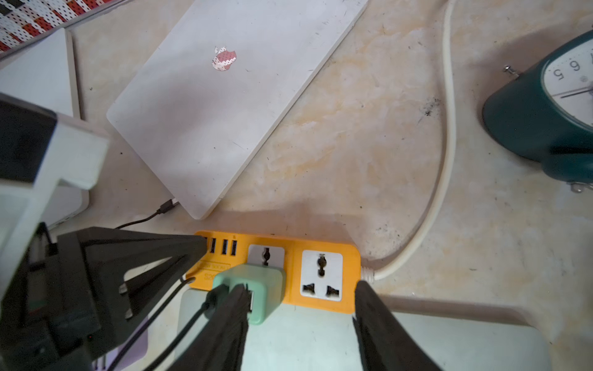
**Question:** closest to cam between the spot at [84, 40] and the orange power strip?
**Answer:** the orange power strip

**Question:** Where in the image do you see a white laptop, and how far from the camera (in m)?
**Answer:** [225, 112], 0.24 m

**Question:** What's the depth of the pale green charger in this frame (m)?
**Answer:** roughly 0.14 m

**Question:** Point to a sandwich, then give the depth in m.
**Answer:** not in frame

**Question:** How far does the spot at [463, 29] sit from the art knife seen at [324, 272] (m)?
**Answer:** art knife not found

